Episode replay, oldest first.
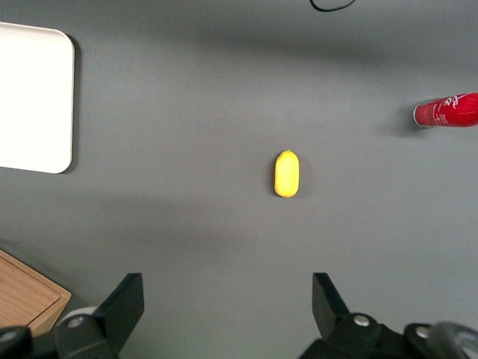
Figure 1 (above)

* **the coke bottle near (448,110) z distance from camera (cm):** 44.9
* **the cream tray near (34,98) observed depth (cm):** 54.4
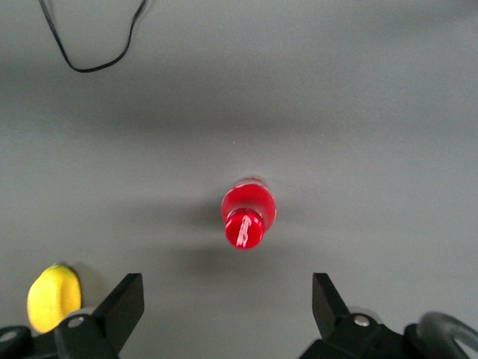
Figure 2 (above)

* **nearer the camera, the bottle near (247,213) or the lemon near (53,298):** bottle
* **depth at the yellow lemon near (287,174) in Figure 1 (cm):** 51.8
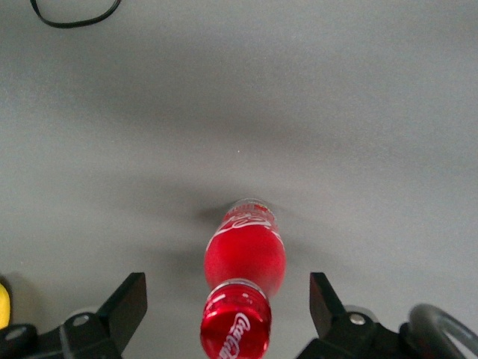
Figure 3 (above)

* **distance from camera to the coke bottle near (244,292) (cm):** 11.2
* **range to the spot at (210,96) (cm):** 27.6
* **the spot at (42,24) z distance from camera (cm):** 27.8
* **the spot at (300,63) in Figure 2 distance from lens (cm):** 35.9
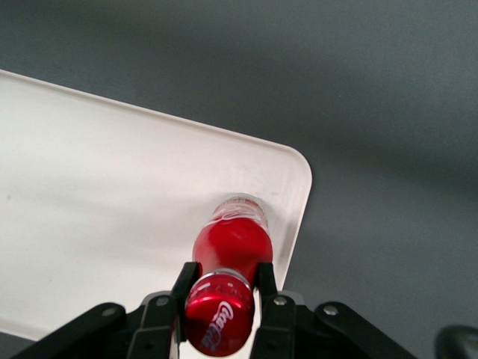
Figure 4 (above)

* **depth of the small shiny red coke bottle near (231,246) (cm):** 15.1
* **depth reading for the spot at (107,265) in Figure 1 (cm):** 60.1
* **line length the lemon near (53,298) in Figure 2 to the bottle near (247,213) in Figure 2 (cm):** 30.8
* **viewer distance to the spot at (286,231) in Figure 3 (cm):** 28.3
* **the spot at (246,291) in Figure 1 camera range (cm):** 60.7
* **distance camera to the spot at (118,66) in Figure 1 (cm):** 53.3
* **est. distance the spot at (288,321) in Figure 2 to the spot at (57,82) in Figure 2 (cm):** 44.1
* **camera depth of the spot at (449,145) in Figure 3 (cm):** 27.0
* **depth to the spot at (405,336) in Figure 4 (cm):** 31.1
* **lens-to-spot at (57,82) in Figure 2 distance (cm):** 37.5
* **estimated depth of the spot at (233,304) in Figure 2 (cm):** 38.7
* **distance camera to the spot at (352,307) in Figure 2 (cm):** 37.8
